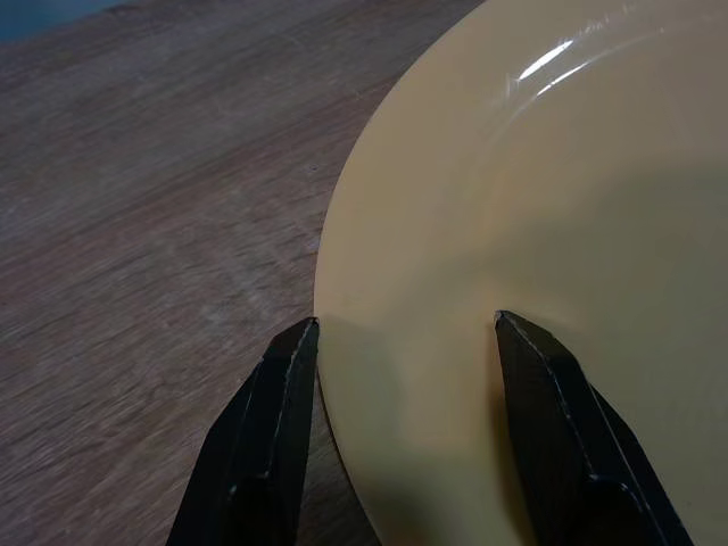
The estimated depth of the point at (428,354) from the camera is 10.1 centimetres.
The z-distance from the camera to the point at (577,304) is 10.8 centimetres.
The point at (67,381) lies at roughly 11.4 centimetres from the camera.
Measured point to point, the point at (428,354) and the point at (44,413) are 9.3 centimetres apart.
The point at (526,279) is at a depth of 11.2 centimetres.
